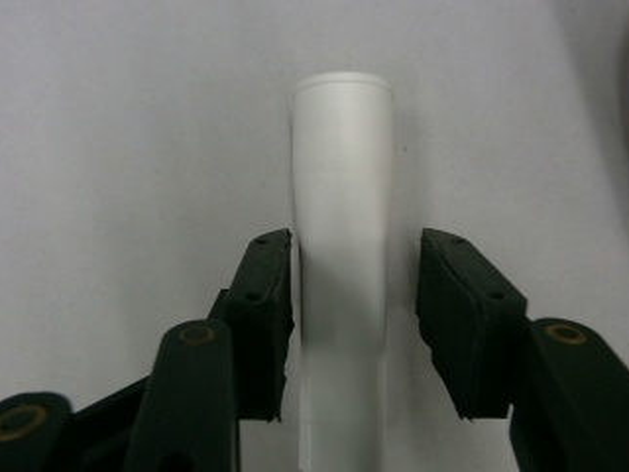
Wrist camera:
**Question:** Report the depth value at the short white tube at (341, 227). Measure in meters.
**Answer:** About 0.083 meters.

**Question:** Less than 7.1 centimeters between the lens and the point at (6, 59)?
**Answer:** no

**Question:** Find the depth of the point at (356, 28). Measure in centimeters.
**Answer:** 11.7 centimeters or so.

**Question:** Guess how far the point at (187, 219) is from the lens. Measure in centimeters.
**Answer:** Its depth is about 11.6 centimeters.

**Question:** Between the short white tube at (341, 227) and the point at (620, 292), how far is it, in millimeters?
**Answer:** Roughly 83 millimeters in a straight line.

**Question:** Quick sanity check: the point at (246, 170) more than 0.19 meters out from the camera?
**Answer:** no

